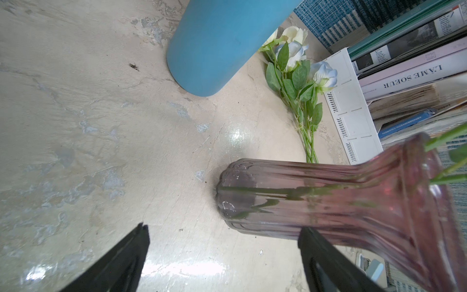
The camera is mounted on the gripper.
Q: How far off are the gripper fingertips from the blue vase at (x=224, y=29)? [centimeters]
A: 16.3 centimeters
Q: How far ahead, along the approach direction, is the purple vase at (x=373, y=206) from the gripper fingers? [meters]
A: 0.012 meters
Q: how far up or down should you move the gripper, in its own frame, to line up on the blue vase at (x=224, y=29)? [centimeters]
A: 10.7 centimeters up
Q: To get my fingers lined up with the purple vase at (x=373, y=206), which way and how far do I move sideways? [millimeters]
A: 93 millimeters right
